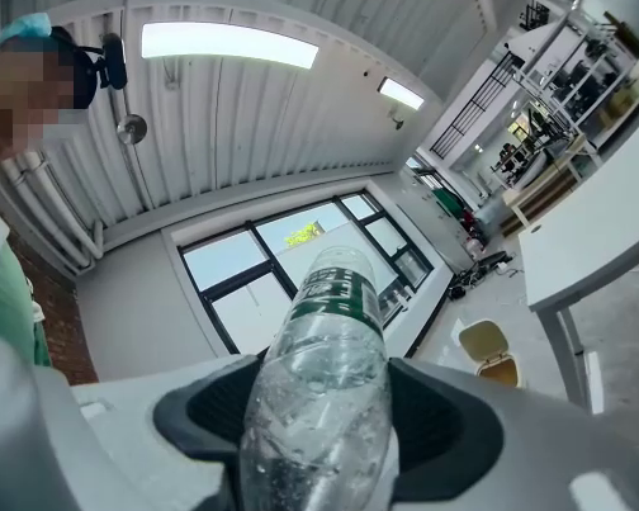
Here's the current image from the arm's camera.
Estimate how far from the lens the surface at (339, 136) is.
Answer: 2601 millimetres
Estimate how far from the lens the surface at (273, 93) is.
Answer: 1503 millimetres
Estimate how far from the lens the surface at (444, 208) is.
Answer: 3345 millimetres
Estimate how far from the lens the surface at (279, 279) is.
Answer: 2206 millimetres
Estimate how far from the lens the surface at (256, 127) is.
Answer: 1736 millimetres
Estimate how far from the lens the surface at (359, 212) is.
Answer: 3590 millimetres
